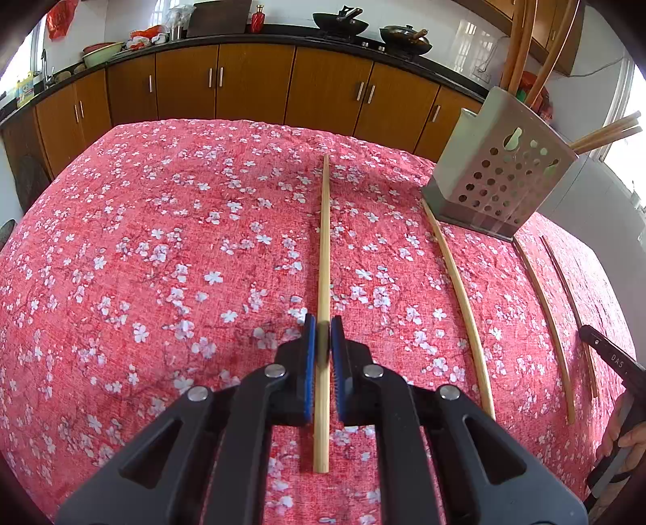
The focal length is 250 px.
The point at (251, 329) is 0 mm above the table.
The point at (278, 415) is 44 mm above the table.
